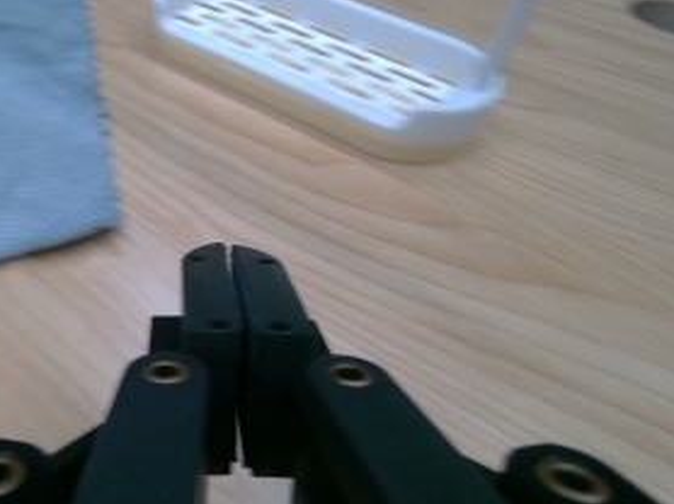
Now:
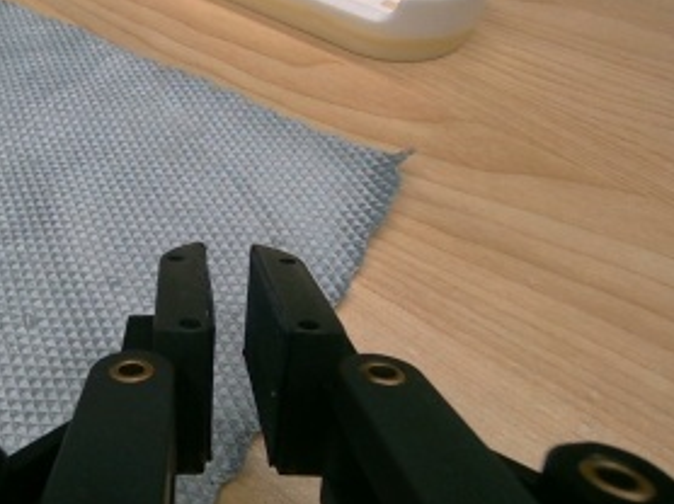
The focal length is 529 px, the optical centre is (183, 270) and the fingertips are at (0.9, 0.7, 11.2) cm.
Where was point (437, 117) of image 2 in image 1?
[450, 223]
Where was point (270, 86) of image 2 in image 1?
[287, 184]
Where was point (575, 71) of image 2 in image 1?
[576, 181]
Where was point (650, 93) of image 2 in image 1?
[650, 206]
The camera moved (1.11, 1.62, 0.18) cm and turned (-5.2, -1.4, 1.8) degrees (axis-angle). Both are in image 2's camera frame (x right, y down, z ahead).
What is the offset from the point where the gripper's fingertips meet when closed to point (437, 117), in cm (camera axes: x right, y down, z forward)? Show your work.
Match in image 1: (450, 223)
Lens distortion: small
With the camera's turn undone = (450, 223) rotated by (5.2, 1.4, -1.8) degrees = (468, 164)
Shift in y = 164 - 117 = 47 px
Pixels from centre = 164 - 270 = -106 px
Depth = (focal length * move down - pixels from centre * move ahead) / shift = (529 * 1.62 - (-106) * 0.18) / 47 = (856.98 - (-19.08)) / 47 = 876.06 / 47 = 18.6 cm
Right of the camera = (x - centre x) * depth / focal length = (437 - 183) * 18.6 / 529 = 8.9 cm
Down from the camera = (y - centre y) * depth / focal length = (117 - 270) * 18.6 / 529 = -5.4 cm
Offset = (right, down, depth) - fingertips = (8.9, -5.4, 18.6) - (0.9, 0.7, 11.2) = (8.0, -6.1, 7.4) cm
Is that point where the fingertips would close? no
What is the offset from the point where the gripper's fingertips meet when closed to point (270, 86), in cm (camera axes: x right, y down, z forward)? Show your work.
Match in image 1: (287, 184)
Lens distortion: small
With the camera's turn undone = (287, 184) rotated by (5.2, 1.4, -1.8) degrees = (299, 130)
Shift in y = 130 - 86 = 44 px
Pixels from centre = 130 - 270 = -140 px
Depth = (focal length * move down - pixels from centre * move ahead) / shift = (529 * 1.62 - (-140) * 0.18) / 44 = (856.98 - (-25.2)) / 44 = 882.18 / 44 = 20.0 cm
Right of the camera = (x - centre x) * depth / focal length = (270 - 183) * 20.0 / 529 = 3.3 cm
Down from the camera = (y - centre y) * depth / focal length = (86 - 270) * 20.0 / 529 = -7.0 cm
Offset = (right, down, depth) - fingertips = (3.3, -7.0, 20.0) - (0.9, 0.7, 11.2) = (2.4, -7.7, 8.8) cm
Is that point where the fingertips would close? no
